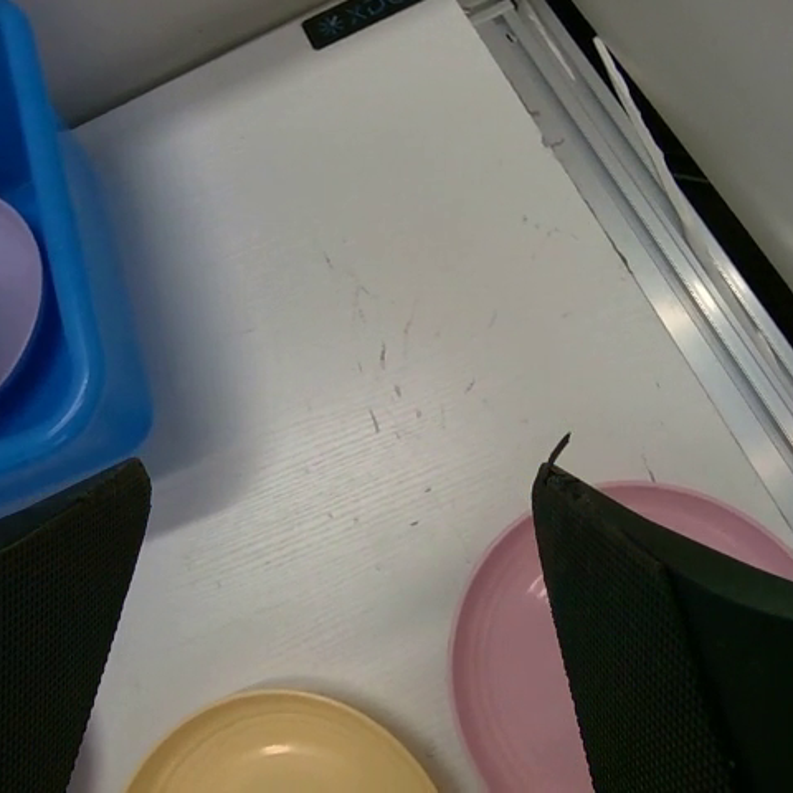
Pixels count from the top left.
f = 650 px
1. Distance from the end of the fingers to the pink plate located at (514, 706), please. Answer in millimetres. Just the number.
267
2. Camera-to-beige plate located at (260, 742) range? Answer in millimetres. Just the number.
364
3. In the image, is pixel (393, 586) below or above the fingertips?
below
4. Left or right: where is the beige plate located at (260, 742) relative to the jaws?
left
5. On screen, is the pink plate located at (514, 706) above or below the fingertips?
below
